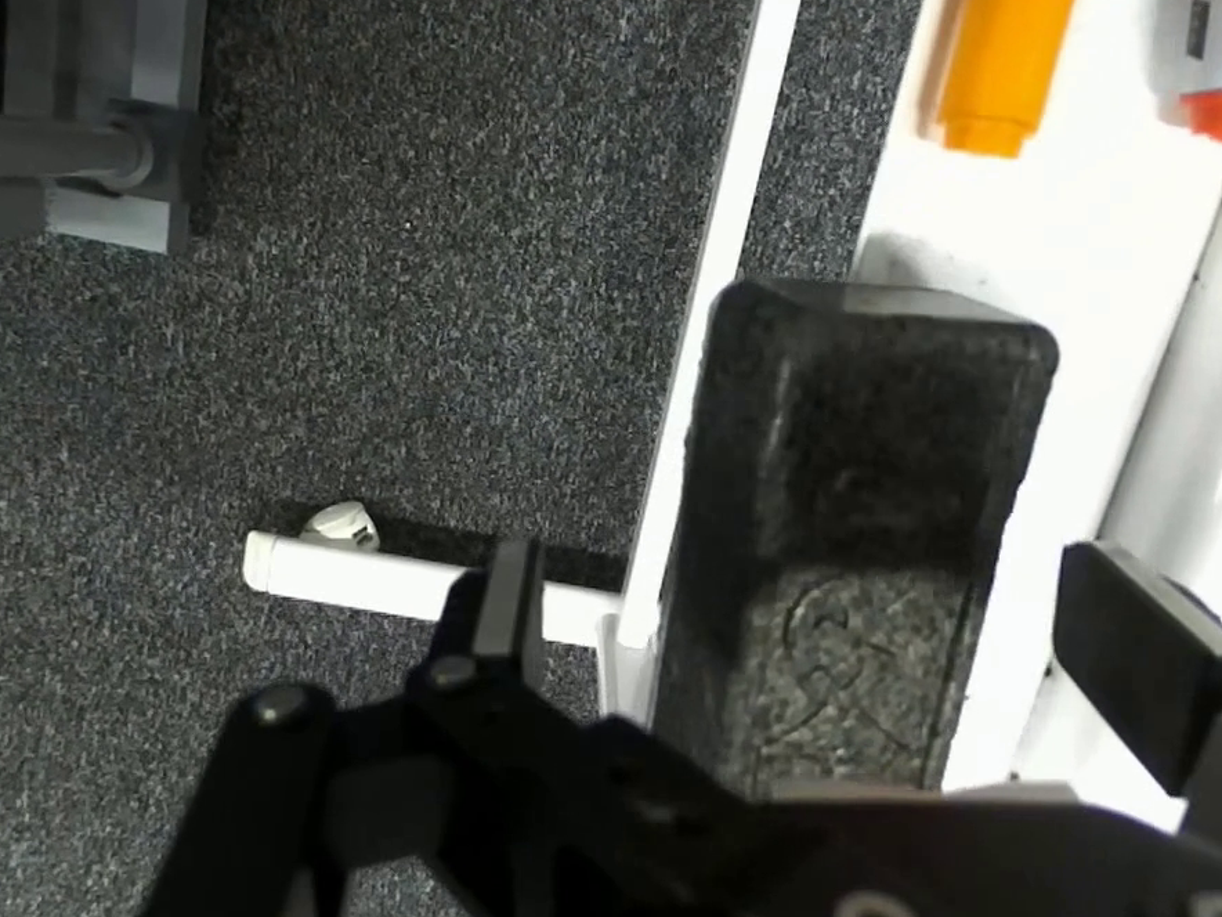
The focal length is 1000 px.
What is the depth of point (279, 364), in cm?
91.0
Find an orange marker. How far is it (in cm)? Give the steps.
Location: (1004, 58)
Edges: (955, 40), (1055, 63)
Size in the image = sqrt((1055 - 955)^2 + (63 - 40)^2) = 103 px
Real size ≈ 1.7 cm
Depth = focal length * real size / size in the image = 1000 * 1.7 / 103 = 16.5 cm
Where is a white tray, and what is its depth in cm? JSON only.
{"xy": [957, 235], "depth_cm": 18.5}
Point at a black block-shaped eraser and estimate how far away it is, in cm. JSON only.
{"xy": [845, 513], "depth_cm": 16.1}
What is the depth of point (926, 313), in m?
0.158
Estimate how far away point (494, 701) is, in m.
0.110
